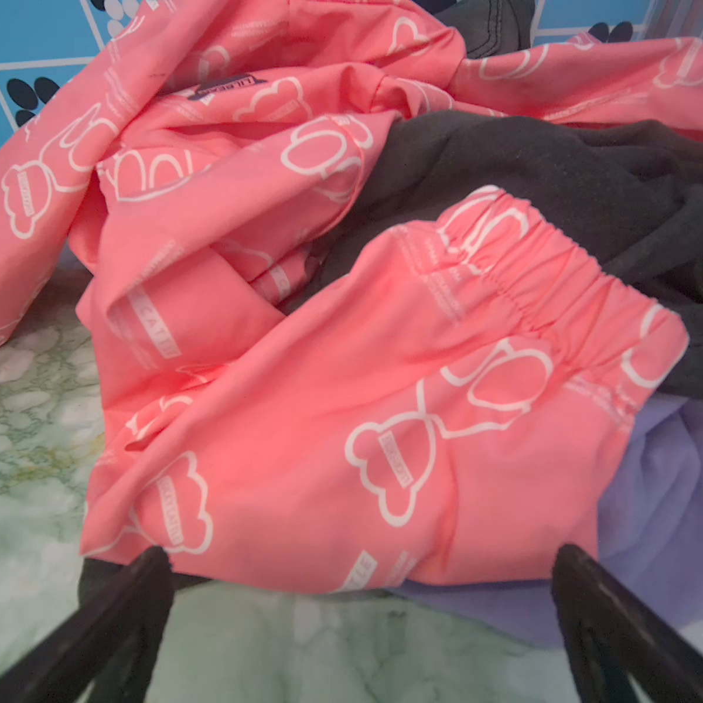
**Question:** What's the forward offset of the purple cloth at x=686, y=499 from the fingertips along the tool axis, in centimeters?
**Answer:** Around 3.4 cm forward.

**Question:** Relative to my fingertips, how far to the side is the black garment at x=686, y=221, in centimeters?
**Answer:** Close to 11.7 cm right.

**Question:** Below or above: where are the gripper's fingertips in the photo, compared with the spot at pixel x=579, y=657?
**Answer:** In the photo, the gripper's fingertips are above the spot at pixel x=579, y=657.

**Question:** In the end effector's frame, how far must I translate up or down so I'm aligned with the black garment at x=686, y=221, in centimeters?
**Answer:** Move the gripper 6.1 cm up.

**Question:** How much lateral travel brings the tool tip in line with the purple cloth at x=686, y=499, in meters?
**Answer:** Close to 0.114 m right.

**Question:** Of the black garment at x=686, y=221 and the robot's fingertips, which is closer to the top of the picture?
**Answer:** The black garment at x=686, y=221 is nearer the top of the picture than the robot's fingertips.

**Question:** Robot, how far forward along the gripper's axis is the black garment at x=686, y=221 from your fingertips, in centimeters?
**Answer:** 7.9 cm along the approach axis.

